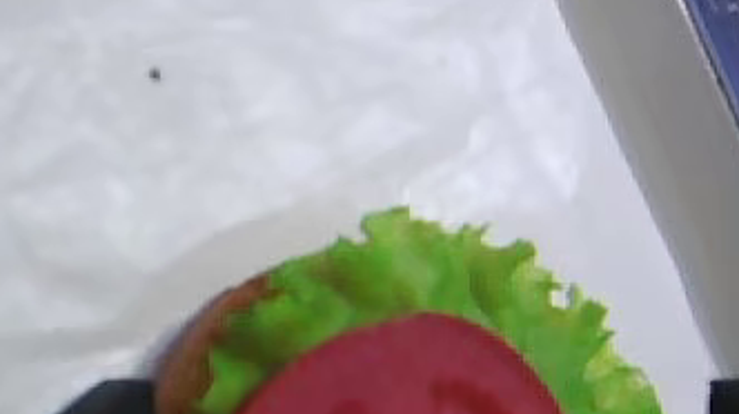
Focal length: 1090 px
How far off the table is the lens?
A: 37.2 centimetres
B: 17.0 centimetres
B
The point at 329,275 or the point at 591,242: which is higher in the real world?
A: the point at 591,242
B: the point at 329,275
B
